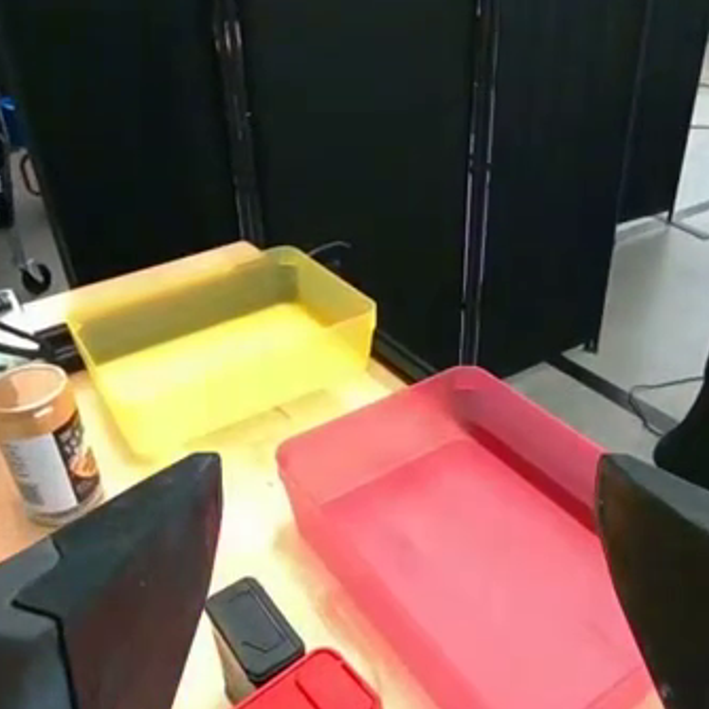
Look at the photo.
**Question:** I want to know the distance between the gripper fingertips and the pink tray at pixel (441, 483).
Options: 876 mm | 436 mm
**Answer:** 436 mm

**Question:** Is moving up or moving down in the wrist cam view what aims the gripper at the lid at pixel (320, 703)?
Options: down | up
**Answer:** down

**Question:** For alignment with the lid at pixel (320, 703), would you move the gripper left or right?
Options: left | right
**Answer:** left

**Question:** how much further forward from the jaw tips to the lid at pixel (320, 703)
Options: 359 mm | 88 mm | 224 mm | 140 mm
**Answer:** 140 mm

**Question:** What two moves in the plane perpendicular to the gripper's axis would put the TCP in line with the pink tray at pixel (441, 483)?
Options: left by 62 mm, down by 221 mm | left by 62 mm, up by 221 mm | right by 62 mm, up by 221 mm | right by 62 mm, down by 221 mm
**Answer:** right by 62 mm, down by 221 mm

